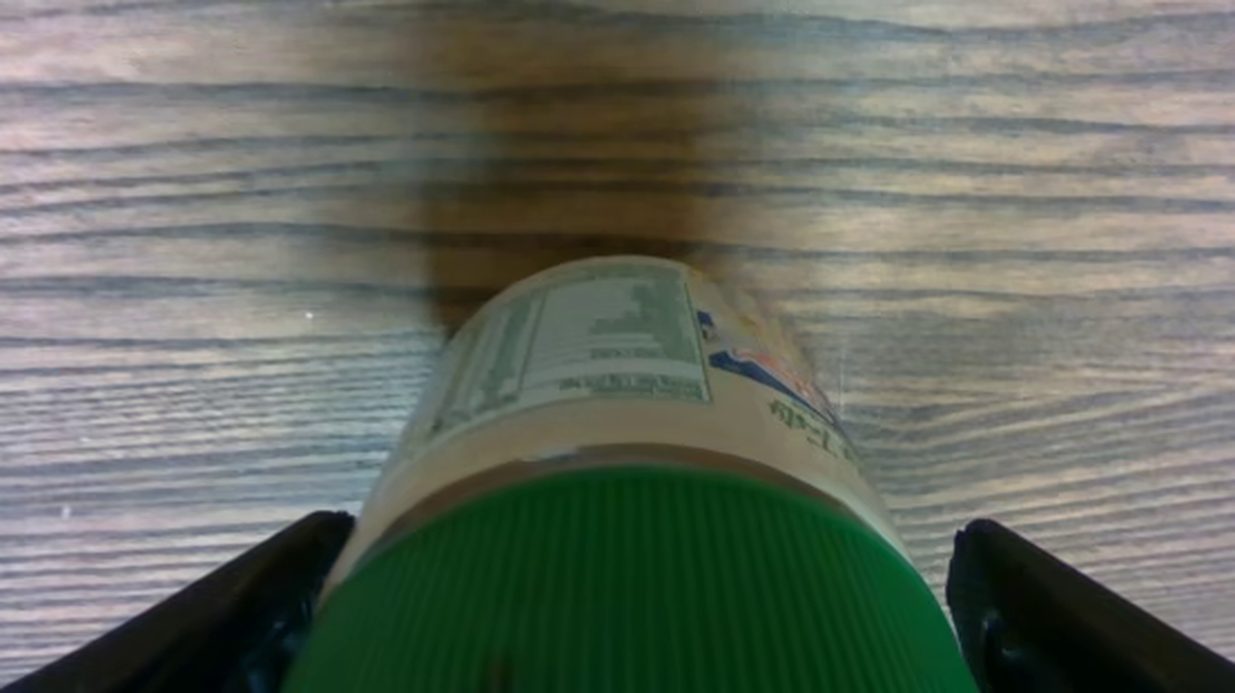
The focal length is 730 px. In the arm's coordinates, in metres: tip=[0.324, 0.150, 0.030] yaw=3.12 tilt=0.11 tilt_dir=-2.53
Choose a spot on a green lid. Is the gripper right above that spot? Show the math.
Green lid: at (654, 580)
Spot straight below the gripper: (642, 410)
Offset right in the image ≈ -0.003 m
Offset up in the image ≈ 0.024 m (as if seen from straight overhead; perspective puts the point's pixel below the landing spot)
Image right, in the arm's axes = (cos(yaw), sin(yaw)) = (cos(3.12), sin(3.12)) = (-1.000, 0.022)
Image up, in the arm's axes = (-sin(yaw), cos(yaw)) = (-0.022, -1.000)
Move = offset right × image right + offset up × image up = -0.003 × (-1.000, 0.022) + 0.024 × (-0.022, -1.000) = (0.002, -0.024) m
New position = tip + move = (0.324, 0.150) + (0.002, -0.024) = (0.326, 0.126) m
Distance to move = √(0.002² + (-0.024)²) = 0.024 m
Lined up (within 0.02 m)? 0.024 ≥ 0.02, so no
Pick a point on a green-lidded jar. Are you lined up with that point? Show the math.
Green-lidded jar: at (625, 538)
Spot straight below the gripper: (642, 410)
Offset right in the image ≈ -0.005 m
Offset up in the image ≈ 0.025 m (as if seen from straight overhead; perspective puts the point's pixel below the landing spot)
Image right, in the arm's axes = (cos(yaw), sin(yaw)) = (cos(3.12), sin(3.12)) = (-1.000, 0.022)
Image up, in the arm's axes = (-sin(yaw), cos(yaw)) = (-0.022, -1.000)
Move = offset right × image right + offset up × image up = -0.005 × (-1.000, 0.022) + 0.025 × (-0.022, -1.000) = (0.004, -0.025) m
New position = tip + move = (0.324, 0.150) + (0.004, -0.025) = (0.328, 0.125) m
Distance to move = √(0.004² + (-0.025)²) = 0.025 m
Lined up (within 0.02 m)? 0.025 ≥ 0.02, so no
